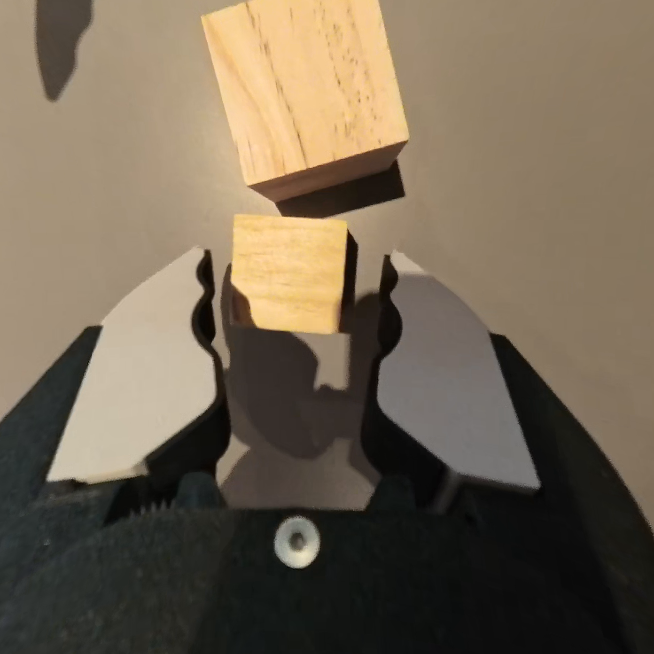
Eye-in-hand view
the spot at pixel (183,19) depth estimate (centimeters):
14
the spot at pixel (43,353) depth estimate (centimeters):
18
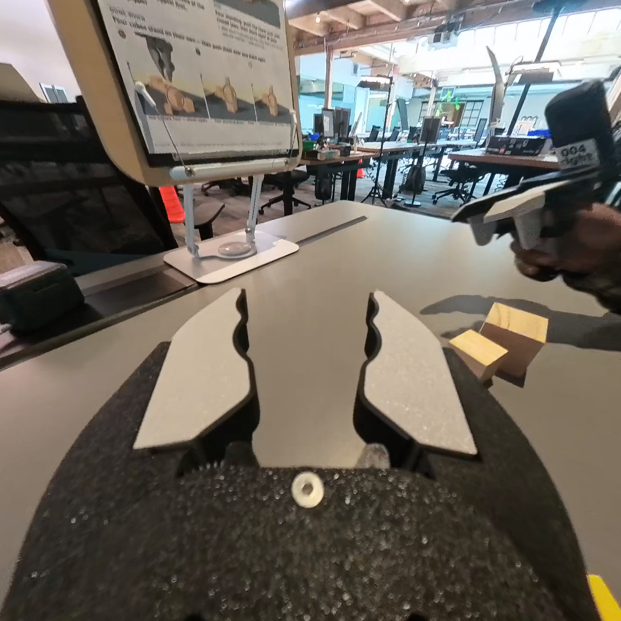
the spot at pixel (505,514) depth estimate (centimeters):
5
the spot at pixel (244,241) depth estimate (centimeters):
56
